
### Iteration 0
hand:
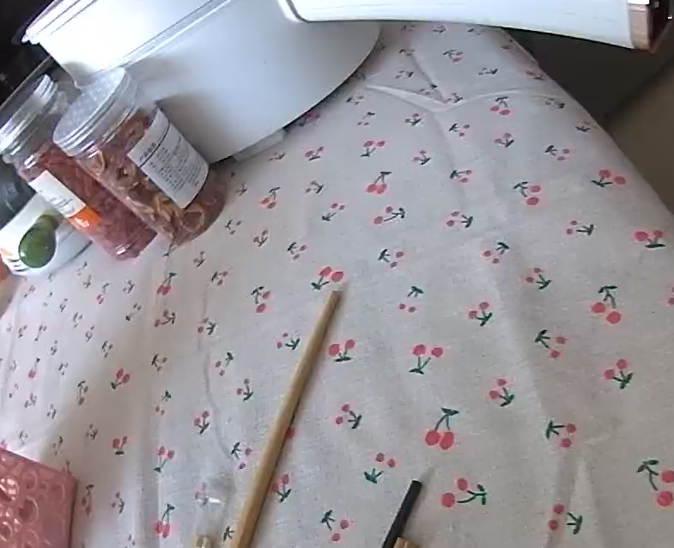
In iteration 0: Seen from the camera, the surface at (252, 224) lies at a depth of 13.0 in.
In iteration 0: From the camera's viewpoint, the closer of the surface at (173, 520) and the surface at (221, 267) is the surface at (173, 520).

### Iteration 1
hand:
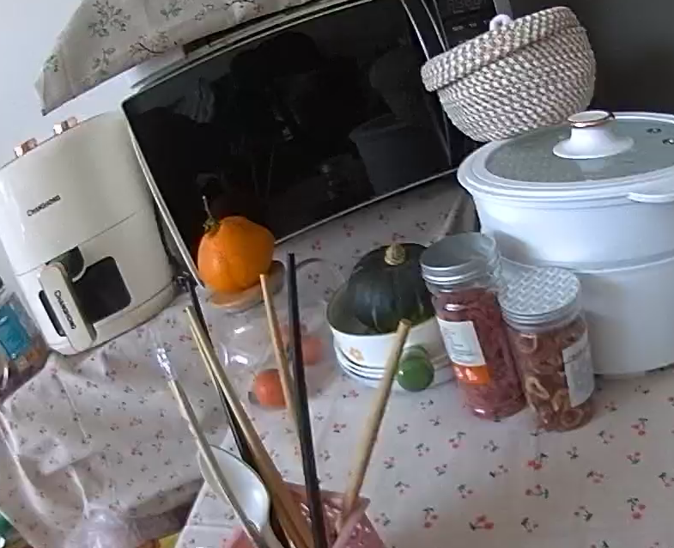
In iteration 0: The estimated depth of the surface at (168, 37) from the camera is 11.2 in.
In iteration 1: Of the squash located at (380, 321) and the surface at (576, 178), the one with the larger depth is the squash located at (380, 321).
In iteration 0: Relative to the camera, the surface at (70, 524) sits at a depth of 10.6 in.
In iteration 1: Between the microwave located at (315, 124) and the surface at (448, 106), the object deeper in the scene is the microwave located at (315, 124).
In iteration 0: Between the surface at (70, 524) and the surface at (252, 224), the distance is 8.5 in.
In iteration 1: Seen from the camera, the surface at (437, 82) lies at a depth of 18.8 in.
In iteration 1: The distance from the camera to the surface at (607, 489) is 12.1 in.
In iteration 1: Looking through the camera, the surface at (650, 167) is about 13.0 in away.
